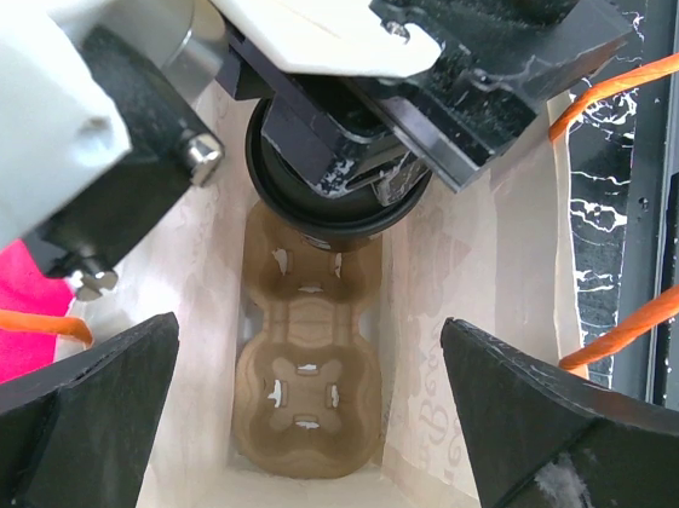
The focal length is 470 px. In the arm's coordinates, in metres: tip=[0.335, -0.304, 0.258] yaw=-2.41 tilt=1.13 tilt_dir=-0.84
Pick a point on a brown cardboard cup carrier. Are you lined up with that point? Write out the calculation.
Brown cardboard cup carrier: pixel (308, 373)
Spot straight below the gripper: (309, 370)
Gap right in the image ≈ -0.001 m
Gap up in the image ≈ -0.001 m
Image right, in the arm's axes = (cos(yaw), sin(yaw)) = (cos(-2.41), sin(-2.41)) = (-0.744, -0.668)
Image up, in the arm's axes = (-sin(yaw), cos(yaw)) = (0.668, -0.744)
Move = gap right · image right + gap up · image up = -0.001 · (-0.744, -0.668) + (-0.001) · (0.668, -0.744) = (0.000, 0.001) m
Target = tip + move = (0.335, -0.304) + (0.000, 0.001) = (0.335, -0.303) m
Length of the move = √(0.000² + 0.001²) = 0.001 m
Lined up (within 0.02 m)? 0.001 < 0.02, so yes
